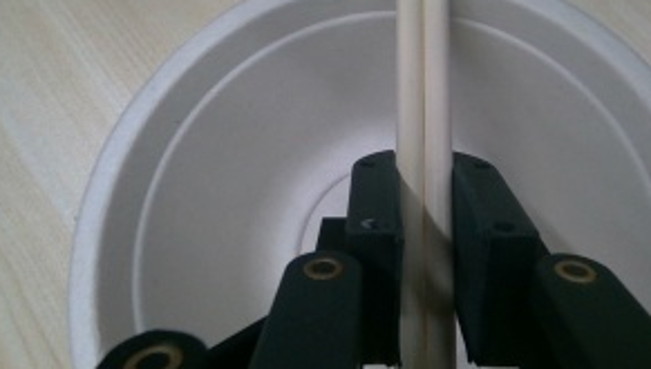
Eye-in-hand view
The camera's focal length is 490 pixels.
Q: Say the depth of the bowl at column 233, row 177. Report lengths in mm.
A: ~129 millimeters
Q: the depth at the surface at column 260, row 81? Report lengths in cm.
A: ~12.1 centimeters
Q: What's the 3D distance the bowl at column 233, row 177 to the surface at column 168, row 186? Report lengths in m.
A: ~0.017 meters
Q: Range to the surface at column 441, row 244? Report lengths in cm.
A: ~8.5 centimeters
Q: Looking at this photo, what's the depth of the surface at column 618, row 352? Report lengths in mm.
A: ~52 millimeters
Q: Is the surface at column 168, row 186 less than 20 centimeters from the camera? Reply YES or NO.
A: YES
